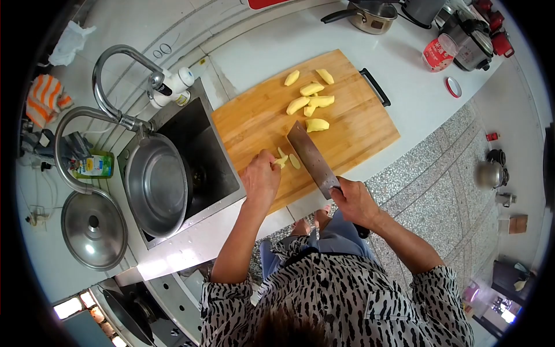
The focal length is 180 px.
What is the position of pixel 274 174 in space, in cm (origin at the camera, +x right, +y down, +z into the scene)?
(-2.5, 1.2, 34.2)

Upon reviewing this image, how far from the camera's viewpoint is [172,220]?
0.538 m

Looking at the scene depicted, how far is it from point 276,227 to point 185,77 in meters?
0.462

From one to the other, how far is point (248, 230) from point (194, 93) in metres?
0.438

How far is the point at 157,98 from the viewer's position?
380 mm

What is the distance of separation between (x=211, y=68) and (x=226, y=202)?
1.352ft

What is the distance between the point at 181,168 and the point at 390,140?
565 mm

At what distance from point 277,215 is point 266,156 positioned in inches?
6.16

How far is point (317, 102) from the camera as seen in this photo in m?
0.386

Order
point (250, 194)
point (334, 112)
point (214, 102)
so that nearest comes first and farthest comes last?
point (250, 194)
point (334, 112)
point (214, 102)

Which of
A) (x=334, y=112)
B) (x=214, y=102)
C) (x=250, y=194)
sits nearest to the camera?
(x=250, y=194)

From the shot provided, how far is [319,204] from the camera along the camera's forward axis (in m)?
0.418

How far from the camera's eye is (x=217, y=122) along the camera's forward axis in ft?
1.400

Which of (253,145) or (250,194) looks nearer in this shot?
(250,194)

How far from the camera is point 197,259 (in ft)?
1.451

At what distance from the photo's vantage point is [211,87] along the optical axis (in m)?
0.457

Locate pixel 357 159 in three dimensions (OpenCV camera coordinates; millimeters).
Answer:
(162, -21, 391)

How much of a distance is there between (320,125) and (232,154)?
0.217m

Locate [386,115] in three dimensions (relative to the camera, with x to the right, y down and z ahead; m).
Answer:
(0.253, -0.136, 0.389)

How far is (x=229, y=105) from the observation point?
425mm

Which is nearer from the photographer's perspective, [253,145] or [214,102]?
[253,145]

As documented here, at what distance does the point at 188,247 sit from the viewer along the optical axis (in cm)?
44.8

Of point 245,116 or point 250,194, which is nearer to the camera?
point 250,194
